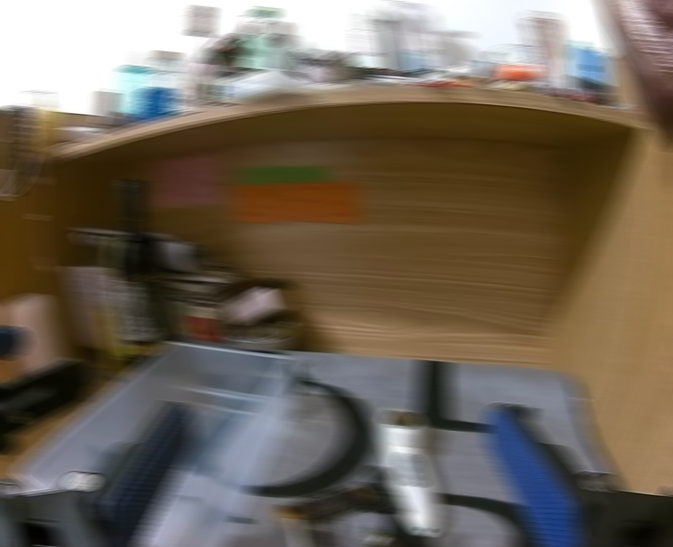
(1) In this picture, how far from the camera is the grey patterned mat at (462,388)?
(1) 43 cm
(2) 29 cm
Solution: (1)
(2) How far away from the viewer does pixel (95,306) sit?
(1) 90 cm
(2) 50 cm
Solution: (2)
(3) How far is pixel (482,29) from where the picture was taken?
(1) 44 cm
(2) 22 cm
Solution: (1)
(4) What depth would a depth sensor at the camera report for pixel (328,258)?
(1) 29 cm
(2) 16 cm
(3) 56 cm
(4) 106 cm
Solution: (3)
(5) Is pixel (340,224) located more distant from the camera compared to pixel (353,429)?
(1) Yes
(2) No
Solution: (1)
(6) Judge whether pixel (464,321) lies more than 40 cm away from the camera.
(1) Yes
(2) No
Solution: (1)
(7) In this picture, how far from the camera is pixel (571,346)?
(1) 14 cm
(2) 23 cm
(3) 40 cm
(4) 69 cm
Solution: (3)
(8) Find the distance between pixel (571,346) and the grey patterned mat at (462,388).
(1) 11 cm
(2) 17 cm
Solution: (2)
